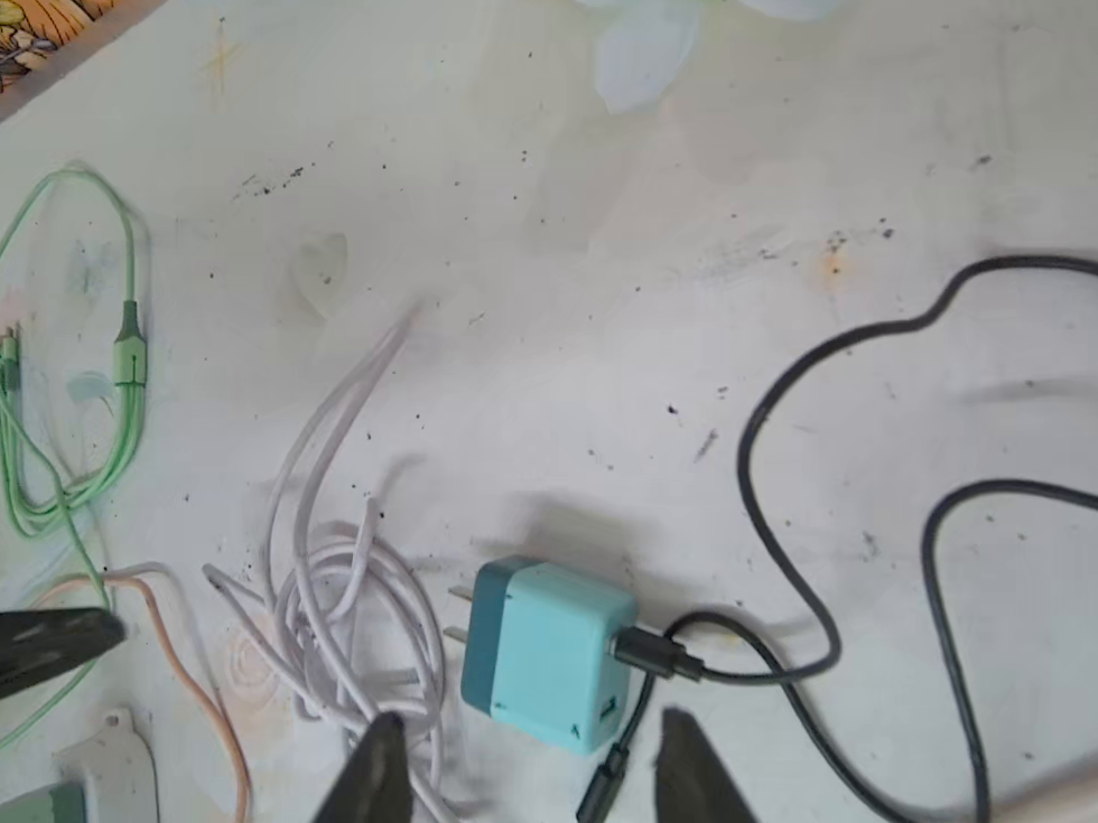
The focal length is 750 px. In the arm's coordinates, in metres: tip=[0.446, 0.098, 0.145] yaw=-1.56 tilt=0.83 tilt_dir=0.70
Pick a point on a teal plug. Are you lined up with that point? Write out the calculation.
Teal plug: pixel (546, 679)
Where the gripper would land, going straight down: (801, 580)
Offset right in the picture ≈ -0.066 m
Offset up in the picture ≈ -0.027 m
Picture right, in the arm's axes = (cos(yaw), sin(yaw)) = (cos(-1.56), sin(-1.56)) = (0.011, -1.000)
Picture up, in the arm's axes = (-sin(yaw), cos(yaw)) = (1.000, 0.011)
Move = offset right × picture right + offset up × picture up = -0.066 × (0.011, -1.000) + (-0.027) × (1.000, 0.011) = (-0.028, 0.066) m
New position = tip + move = (0.446, 0.098) + (-0.028, 0.066) = (0.418, 0.164) m
Distance to move = √((-0.028)² + 0.066²) = 0.072 m
Lined up (within 0.02 m)? 0.072 ≥ 0.02, so no
